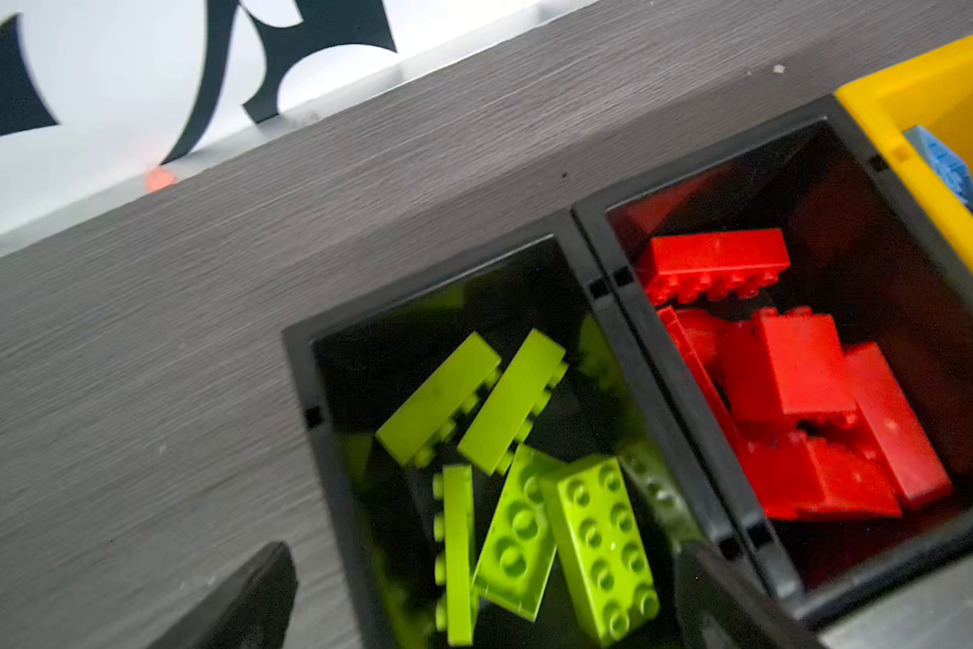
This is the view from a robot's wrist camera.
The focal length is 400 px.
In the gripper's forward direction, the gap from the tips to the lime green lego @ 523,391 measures 3.8 in.
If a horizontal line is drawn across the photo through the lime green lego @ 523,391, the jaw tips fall below it.
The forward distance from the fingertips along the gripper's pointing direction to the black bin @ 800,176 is 5.1 in.
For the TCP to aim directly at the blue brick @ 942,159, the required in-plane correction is 9.4 in right and 2.9 in up.
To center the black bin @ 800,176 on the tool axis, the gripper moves 5.8 in right and 2.7 in up.
